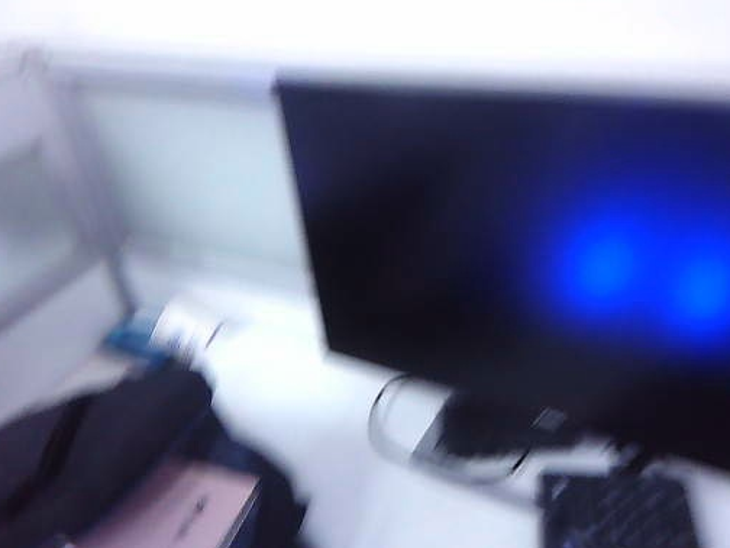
Is the spot at pixel (390, 470) more remote from the camera than the spot at pixel (180, 266)? -> no
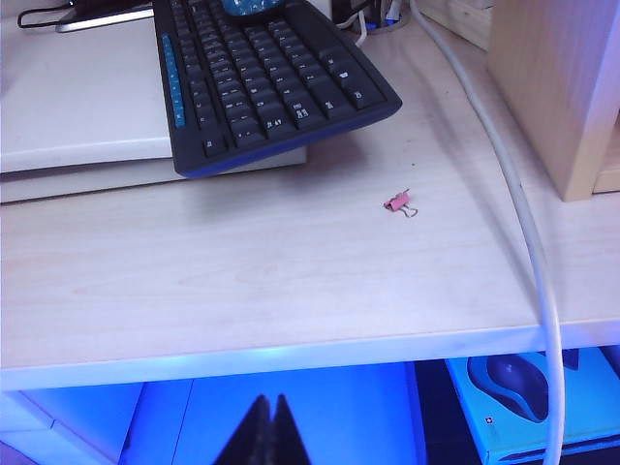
Is the spot at pixel (140, 248) more remote from the camera than the spot at pixel (11, 86)? -> no
